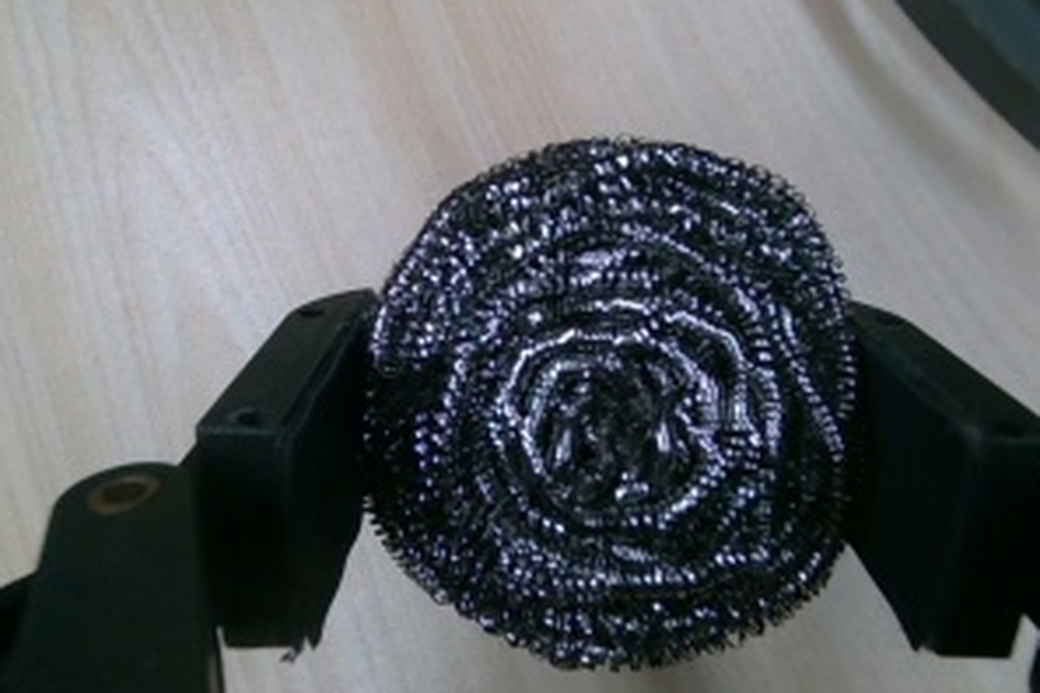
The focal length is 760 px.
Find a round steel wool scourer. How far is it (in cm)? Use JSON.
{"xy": [614, 351], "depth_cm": 6.7}
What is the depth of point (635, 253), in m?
0.069
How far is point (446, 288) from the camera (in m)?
0.073
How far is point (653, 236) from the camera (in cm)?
6.9
